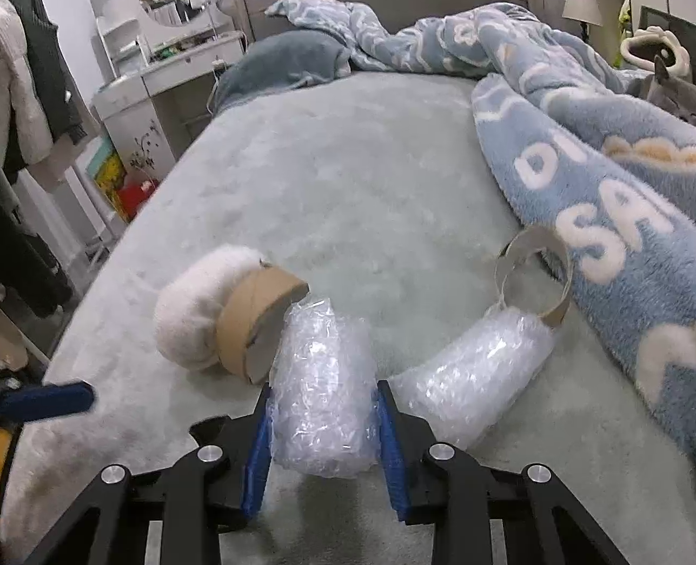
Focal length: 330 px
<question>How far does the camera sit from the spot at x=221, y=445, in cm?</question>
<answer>7.7 cm</answer>
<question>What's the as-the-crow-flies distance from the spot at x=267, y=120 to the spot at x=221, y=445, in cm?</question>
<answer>56.0 cm</answer>
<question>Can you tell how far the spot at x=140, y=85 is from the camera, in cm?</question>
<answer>109.8 cm</answer>
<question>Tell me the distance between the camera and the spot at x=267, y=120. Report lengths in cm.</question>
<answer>52.0 cm</answer>
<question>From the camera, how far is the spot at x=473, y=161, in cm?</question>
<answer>29.2 cm</answer>
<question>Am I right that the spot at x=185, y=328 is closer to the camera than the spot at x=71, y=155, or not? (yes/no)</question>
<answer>yes</answer>
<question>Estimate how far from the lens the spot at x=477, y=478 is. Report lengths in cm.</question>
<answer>6.4 cm</answer>
